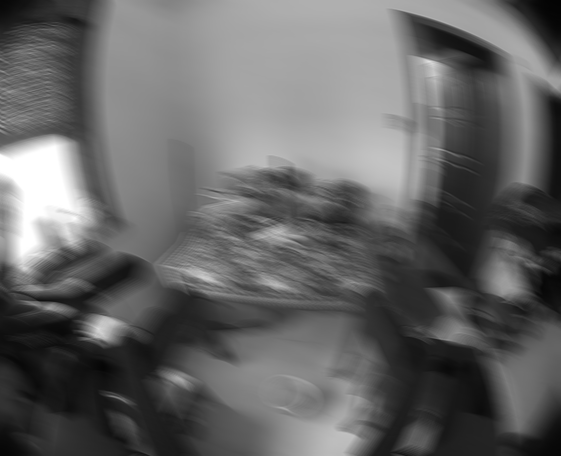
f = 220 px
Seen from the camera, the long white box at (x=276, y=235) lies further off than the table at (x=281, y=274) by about 18.3 cm.
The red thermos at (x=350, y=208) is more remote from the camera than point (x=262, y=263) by 15.9 cm.
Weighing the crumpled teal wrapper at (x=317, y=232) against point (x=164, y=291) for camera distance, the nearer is the crumpled teal wrapper at (x=317, y=232).
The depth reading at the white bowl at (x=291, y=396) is 86.9 cm.
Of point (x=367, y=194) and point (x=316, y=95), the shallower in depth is point (x=316, y=95).
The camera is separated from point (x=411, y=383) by 4.8 cm.
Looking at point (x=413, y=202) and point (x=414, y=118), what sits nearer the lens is point (x=414, y=118).
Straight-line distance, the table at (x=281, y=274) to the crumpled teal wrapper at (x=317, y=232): 22.8 cm.
